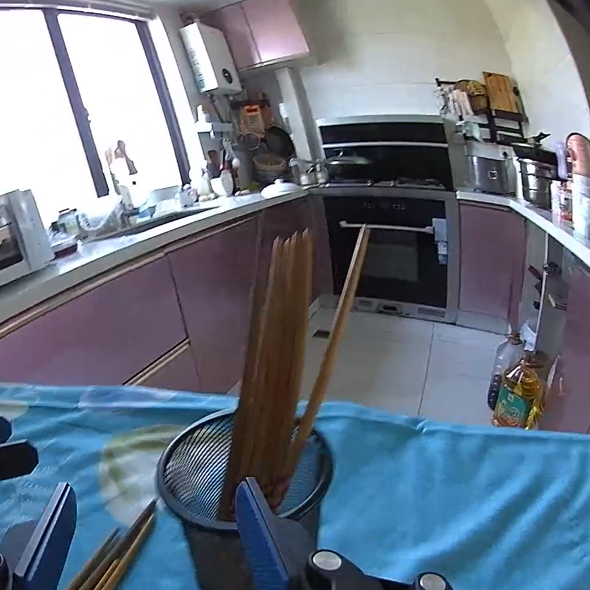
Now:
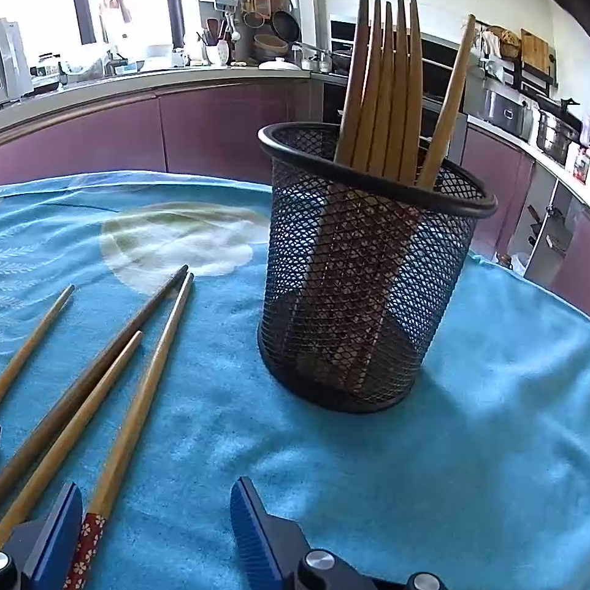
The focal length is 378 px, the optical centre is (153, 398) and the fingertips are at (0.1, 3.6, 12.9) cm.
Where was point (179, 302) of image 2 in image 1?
[144, 531]
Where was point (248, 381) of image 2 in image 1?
out of view
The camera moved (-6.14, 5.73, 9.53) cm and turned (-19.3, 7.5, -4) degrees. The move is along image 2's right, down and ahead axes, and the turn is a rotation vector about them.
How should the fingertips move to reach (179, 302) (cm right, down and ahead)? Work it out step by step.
Same point in image 1: (144, 531)
Lens distortion: too large to triangulate
Estimated depth ≈ 19.5 cm
Right of the camera = (x − centre x) × depth ÷ focal length = (179 − 153) × 19.5 ÷ 378 = 1.3 cm
Down from the camera = (y − centre y) × depth ÷ focal length = (302 − 398) × 19.5 ÷ 378 = -5.0 cm
Offset = (right, down, depth) − fingertips = (1.3, -5.0, 19.5) − (0.1, 3.6, 12.9) = (1.2, -8.6, 6.6) cm
Is that point where the fingertips would close? no
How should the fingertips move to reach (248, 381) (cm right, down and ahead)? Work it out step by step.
Same point in image 1: out of view, so can't triangulate
Estimated depth ≈ 16.1 cm
Right of the camera = (x − centre x) × depth ÷ focal length = (248 − 153) × 16.1 ÷ 378 = 4.0 cm
Down from the camera = (y − centre y) × depth ÷ focal length = (381 − 398) × 16.1 ÷ 378 = -0.7 cm
Offset = (right, down, depth) − fingertips = (4.0, -0.7, 16.1) − (0.1, 3.6, 12.9) = (3.9, -4.3, 3.2) cm
Is that point where the fingertips would close? no
